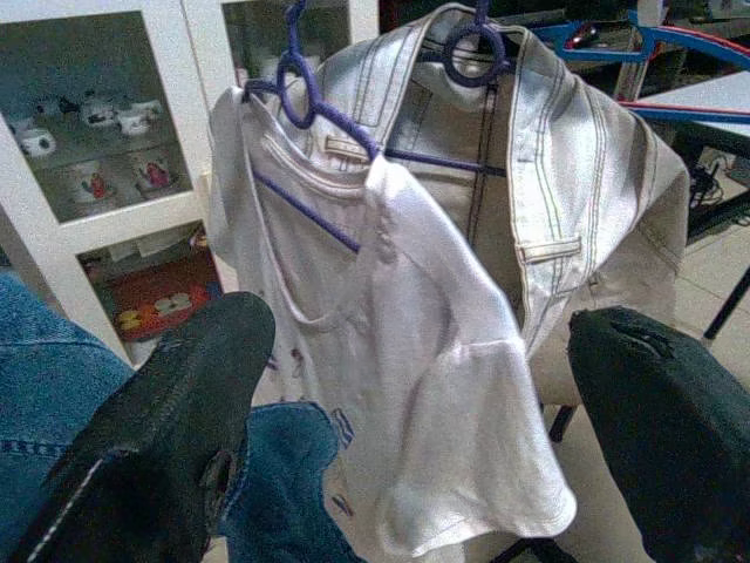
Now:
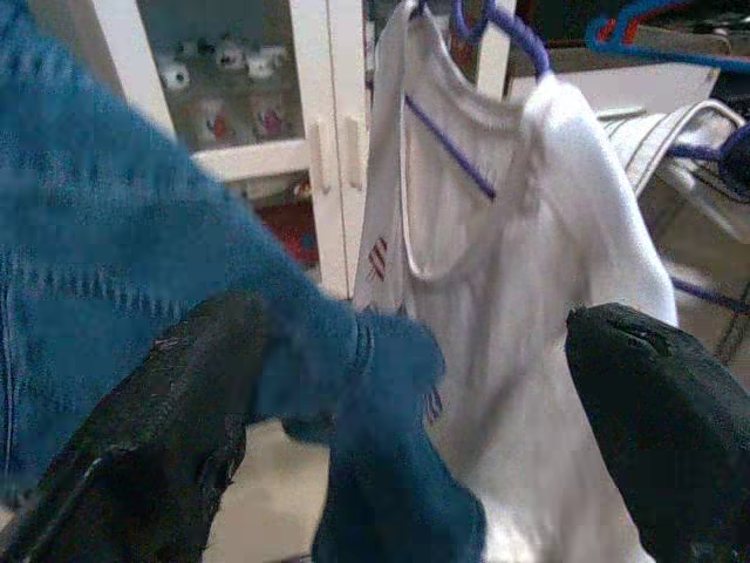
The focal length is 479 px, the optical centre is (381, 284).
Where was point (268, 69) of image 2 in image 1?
[143, 124]
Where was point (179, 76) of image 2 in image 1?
[43, 142]
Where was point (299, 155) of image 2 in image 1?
[189, 206]
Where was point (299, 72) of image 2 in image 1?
[176, 124]
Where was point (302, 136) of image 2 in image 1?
[190, 187]
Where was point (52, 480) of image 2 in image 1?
on the gripper
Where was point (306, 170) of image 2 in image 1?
[199, 220]
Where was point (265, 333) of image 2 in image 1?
on the gripper
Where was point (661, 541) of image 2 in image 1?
on the gripper
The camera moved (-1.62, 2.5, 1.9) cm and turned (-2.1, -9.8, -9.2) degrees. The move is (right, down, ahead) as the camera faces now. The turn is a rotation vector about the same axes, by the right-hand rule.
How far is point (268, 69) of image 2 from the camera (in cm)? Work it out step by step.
Match in image 1: (143, 124)
Lens distortion: small
With the camera's turn undone = (143, 124) rotated by (2.1, 9.8, 9.2) degrees = (263, 87)
Parallax in y = 87 - 69 = 18 px
Pixels from centre = 87 - 284 = -197 px
Depth = (focal length * move down - pixels from centre * move ahead) / parallax = (479 * 2.5 - (-197) * 1.9) / 18 = (1197.5 - (-374.3)) / 18 = 1571.8 / 18 = 87.3 cm
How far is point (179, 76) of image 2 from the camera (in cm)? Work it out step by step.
Match in image 1: (43, 142)
Lens distortion: small
With the camera's turn undone = (43, 142) rotated by (2.1, 9.8, 9.2) degrees = (175, 95)
Parallax in y = 95 - 76 = 19 px
Pixels from centre = 95 - 284 = -189 px
Depth = (focal length * move down - pixels from centre * move ahead) / parallax = (479 * 2.5 - (-189) * 1.9) / 19 = (1197.5 - (-359.1)) / 19 = 1556.6 / 19 = 81.9 cm
